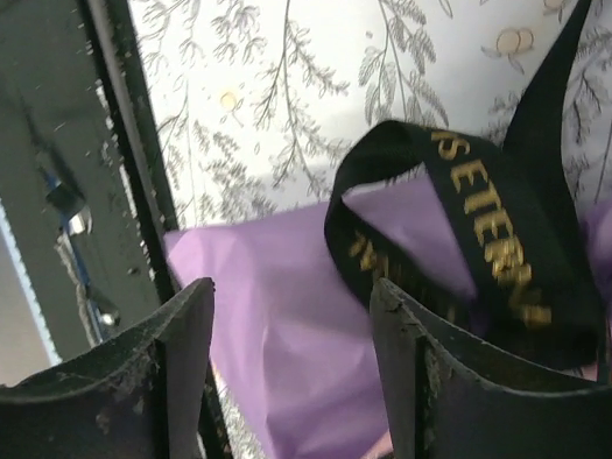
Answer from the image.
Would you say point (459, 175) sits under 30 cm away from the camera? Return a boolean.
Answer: True
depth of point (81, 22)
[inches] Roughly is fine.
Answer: Approx. 10 in.
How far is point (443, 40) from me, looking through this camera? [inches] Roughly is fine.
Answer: Approx. 8 in.
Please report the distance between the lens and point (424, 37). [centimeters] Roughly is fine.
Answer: Approx. 20 cm.
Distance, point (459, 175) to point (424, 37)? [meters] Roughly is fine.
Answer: Approx. 0.08 m.
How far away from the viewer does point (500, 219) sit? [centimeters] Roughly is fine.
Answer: Approx. 14 cm.
